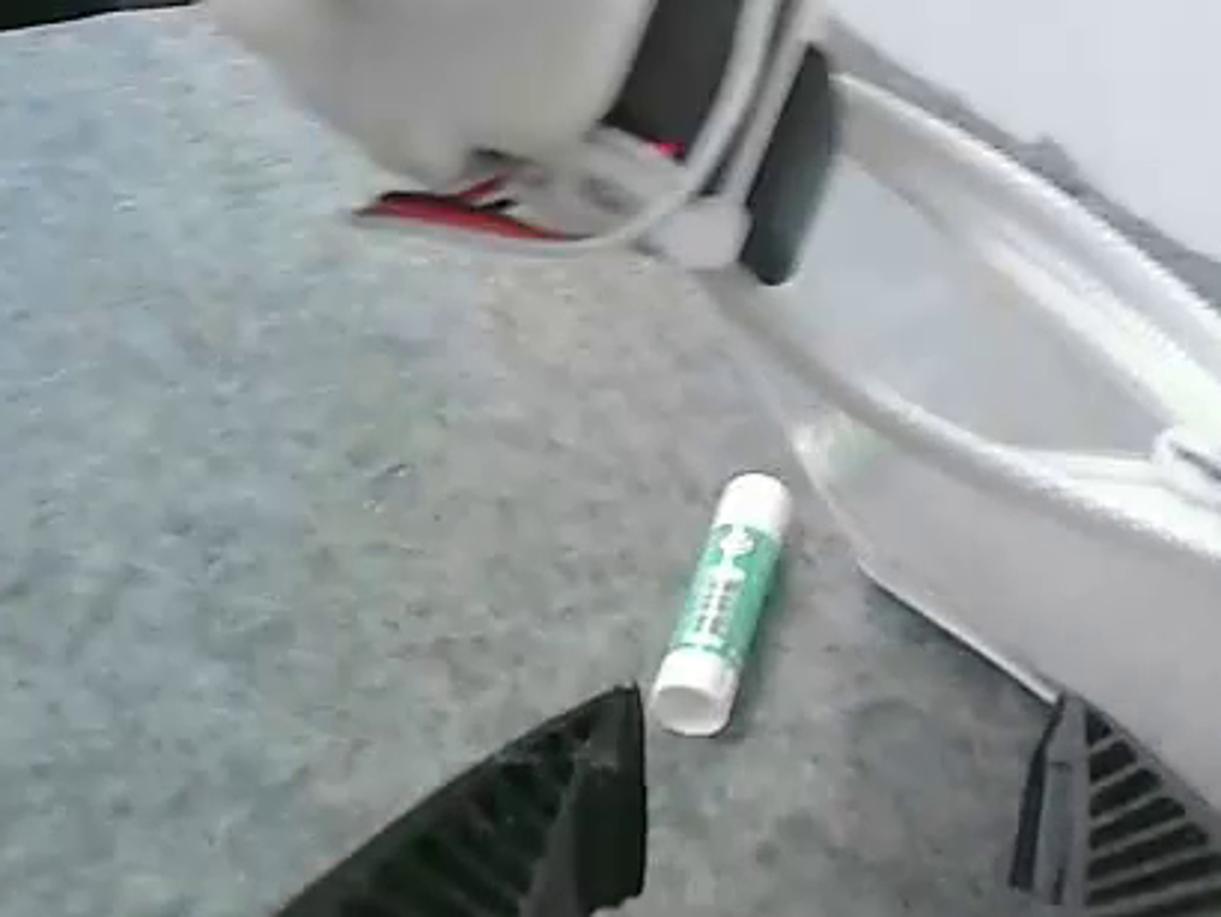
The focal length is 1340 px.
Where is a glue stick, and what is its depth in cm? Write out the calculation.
Pixel: (725, 596)
Opposite edges: (686, 591), (761, 618)
Size in the image = sqrt((761 - 686)^2 + (618 - 591)^2) = 80 px
Physical size ≈ 2.2 cm
Depth = focal length * physical size / size in the image = 1340 * 2.2 / 80 = 36.9 cm
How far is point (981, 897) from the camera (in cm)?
32.9
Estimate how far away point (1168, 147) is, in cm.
62.9
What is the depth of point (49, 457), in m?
0.39
